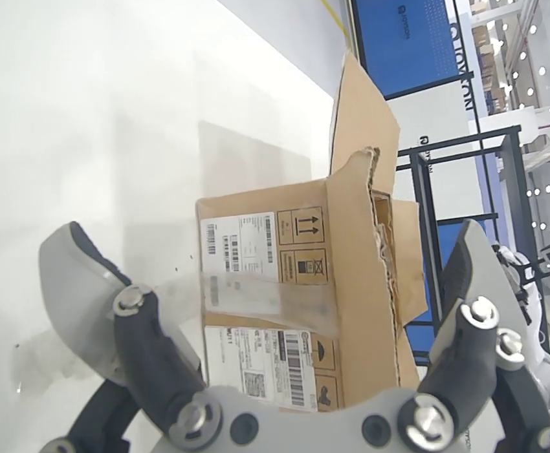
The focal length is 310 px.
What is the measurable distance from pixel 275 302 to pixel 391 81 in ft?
11.166

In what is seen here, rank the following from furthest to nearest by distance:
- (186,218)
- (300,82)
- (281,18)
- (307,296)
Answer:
(281,18) > (300,82) > (186,218) > (307,296)

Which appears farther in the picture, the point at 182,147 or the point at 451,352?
the point at 182,147

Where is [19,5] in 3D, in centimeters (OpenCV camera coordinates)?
(-18.5, -15.8, 21.8)

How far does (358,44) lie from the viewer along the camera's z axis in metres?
3.250

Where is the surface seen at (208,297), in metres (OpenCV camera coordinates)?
(-0.072, 0.077, 0.350)

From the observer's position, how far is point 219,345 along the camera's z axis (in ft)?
1.137

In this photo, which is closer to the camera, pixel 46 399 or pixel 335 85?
pixel 46 399

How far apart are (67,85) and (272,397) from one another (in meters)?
0.333

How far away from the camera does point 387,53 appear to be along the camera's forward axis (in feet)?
10.049

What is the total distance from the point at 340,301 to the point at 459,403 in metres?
0.208

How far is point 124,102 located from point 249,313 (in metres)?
0.233

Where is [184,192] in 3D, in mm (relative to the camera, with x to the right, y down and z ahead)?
(-97, -36, 343)

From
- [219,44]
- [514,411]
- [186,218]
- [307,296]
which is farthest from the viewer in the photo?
[219,44]

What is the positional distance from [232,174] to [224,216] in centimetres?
9.8

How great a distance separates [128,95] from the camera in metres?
0.294

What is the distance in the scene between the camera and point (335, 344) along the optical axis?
0.279 meters

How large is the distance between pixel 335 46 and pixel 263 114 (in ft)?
9.482

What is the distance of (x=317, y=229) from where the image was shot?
11.00 inches

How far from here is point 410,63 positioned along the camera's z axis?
292.9 centimetres

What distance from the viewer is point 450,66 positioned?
2.719 m

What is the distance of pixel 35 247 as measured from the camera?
0.224 m
